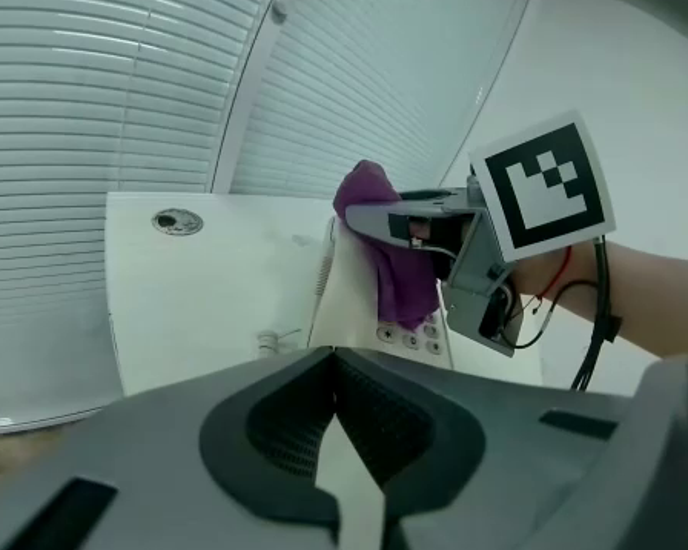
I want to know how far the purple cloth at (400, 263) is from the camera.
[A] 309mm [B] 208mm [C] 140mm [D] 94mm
B
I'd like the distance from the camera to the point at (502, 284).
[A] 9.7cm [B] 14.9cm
B
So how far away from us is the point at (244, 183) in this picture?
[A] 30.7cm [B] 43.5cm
B
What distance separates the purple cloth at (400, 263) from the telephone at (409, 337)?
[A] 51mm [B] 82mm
B
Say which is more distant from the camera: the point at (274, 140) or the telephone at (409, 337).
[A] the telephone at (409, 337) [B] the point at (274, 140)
B
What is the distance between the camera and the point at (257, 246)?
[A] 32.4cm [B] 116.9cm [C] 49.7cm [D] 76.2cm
A
